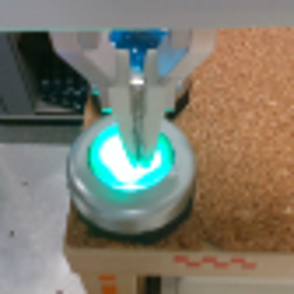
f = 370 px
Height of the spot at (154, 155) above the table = 0.044 meters.
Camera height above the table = 0.189 meters.
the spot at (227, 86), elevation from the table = 0.000 meters.
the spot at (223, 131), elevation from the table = 0.000 meters.
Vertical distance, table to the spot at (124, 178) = 0.038 meters.
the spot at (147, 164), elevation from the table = 0.040 meters.
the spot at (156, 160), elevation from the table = 0.039 meters.
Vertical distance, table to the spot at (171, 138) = 0.038 meters.
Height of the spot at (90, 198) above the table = 0.033 meters.
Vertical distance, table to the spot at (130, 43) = 0.045 meters.
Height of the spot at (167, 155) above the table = 0.040 meters.
